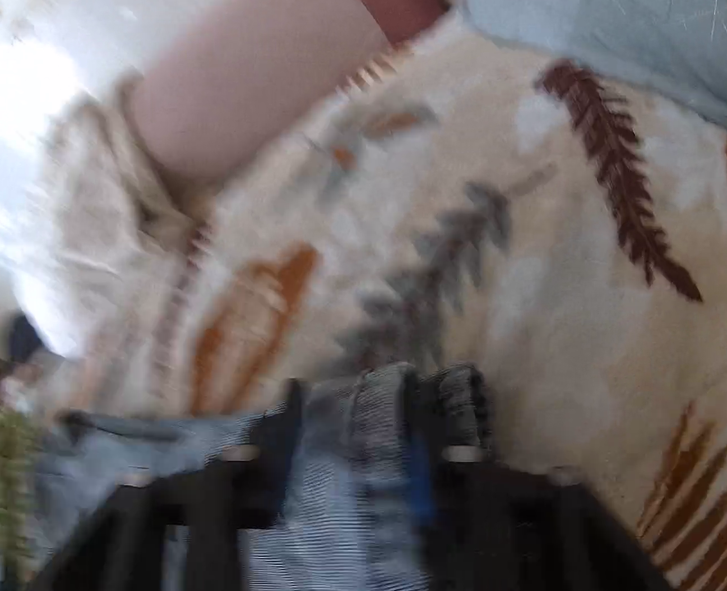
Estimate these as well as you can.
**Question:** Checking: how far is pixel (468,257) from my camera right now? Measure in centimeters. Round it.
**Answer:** The z-distance from the camera to pixel (468,257) is 17 cm.

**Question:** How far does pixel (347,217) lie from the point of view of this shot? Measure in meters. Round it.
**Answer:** Seen from the camera, pixel (347,217) lies at a depth of 0.23 m.

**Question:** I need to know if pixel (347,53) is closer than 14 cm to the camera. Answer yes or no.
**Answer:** no

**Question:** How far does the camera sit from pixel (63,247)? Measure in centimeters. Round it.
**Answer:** Along the camera's viewing axis, pixel (63,247) is 33 cm out.

